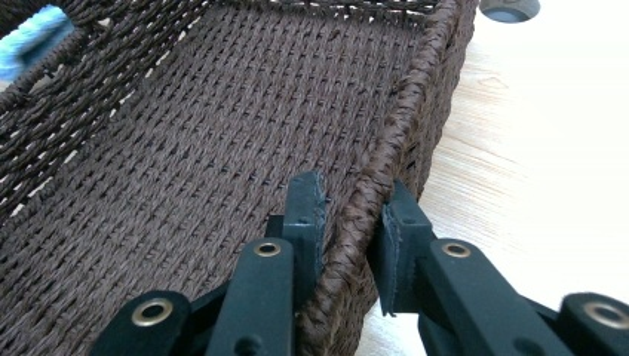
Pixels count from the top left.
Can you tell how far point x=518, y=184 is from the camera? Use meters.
0.20 m

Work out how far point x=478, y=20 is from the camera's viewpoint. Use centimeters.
28 cm

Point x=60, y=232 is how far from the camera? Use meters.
0.21 m

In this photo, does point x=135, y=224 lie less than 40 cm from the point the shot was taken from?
yes

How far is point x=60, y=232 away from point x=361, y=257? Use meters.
0.23 m

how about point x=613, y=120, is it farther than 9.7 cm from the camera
yes

